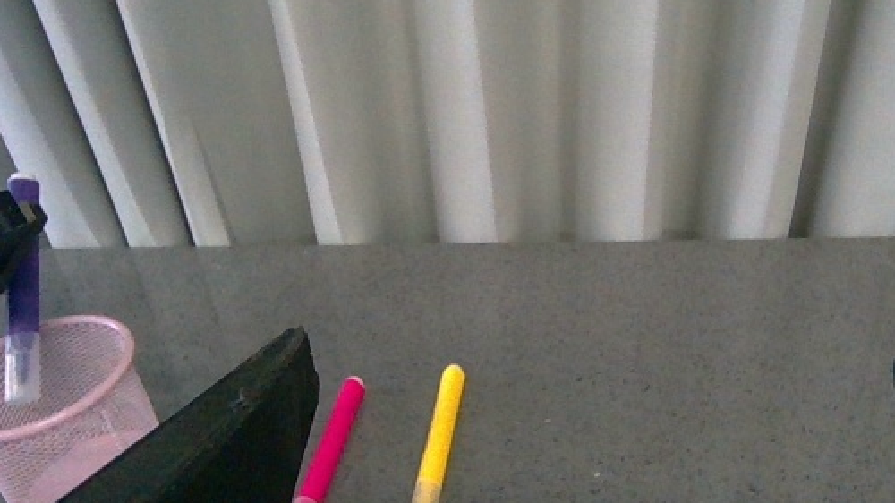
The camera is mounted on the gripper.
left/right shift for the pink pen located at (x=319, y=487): Left 14 cm.
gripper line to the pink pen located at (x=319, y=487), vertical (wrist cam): Down 28 cm.
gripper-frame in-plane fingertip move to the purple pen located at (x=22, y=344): Left 29 cm, down 19 cm.
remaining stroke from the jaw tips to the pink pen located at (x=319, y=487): 19 cm.
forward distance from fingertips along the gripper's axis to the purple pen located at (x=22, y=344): 22 cm.
